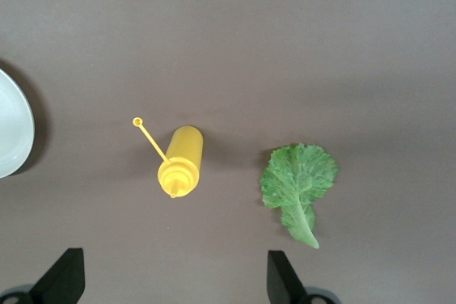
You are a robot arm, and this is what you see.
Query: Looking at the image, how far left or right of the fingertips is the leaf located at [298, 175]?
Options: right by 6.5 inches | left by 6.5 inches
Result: right by 6.5 inches
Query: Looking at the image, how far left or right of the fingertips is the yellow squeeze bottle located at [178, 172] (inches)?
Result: Left by 0.4 inches.
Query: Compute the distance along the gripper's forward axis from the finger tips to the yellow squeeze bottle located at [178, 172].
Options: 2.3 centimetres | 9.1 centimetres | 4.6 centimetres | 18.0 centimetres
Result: 18.0 centimetres
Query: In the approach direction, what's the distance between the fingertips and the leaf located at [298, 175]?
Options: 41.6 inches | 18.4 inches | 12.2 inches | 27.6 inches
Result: 12.2 inches
